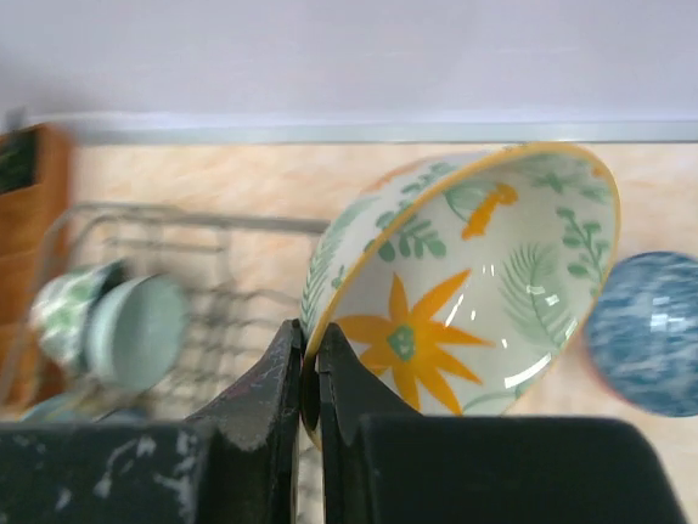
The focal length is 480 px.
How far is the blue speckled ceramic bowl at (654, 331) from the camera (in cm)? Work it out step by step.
Actual span ≈ 11.6 cm
Opposite edges: (649, 252), (649, 411)
Span in pixels = 411 - 252 = 159 px
Depth = focal length * actual span / span in pixels = 480 * 11.6 / 159 = 35.0 cm
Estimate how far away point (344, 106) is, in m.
0.526
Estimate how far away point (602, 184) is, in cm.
15.3
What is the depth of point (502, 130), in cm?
49.3
